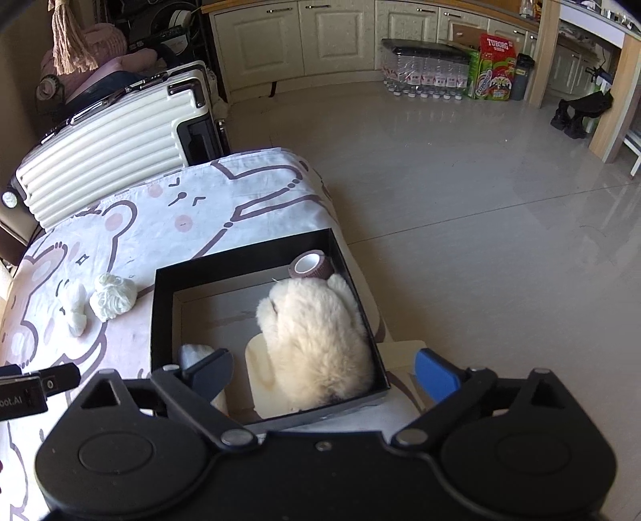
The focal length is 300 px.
Find how much deeper the tiled floor at (460, 200) is than the fluffy cream mitten at (316, 341) in this image. Answer in a sentence. -> Subtracting the depth of the fluffy cream mitten at (316, 341) from that of the tiled floor at (460, 200) gives 46.6 centimetres.
What distance separates the white yarn ball at (113, 301) from the camera? Answer in a sentence. -> In camera coordinates, the white yarn ball at (113, 301) has a depth of 31.3 centimetres.
How far is the brown tape roll at (313, 265) from me, looking through this camera? Answer in a sentence. -> The brown tape roll at (313, 265) appears at a camera distance of 31.1 centimetres.
The black box at (162, 320) and point (440, 209): which of them is farther from the lens? Answer in a sentence. -> Between the black box at (162, 320) and point (440, 209), the greater distance from the camera belongs to point (440, 209).
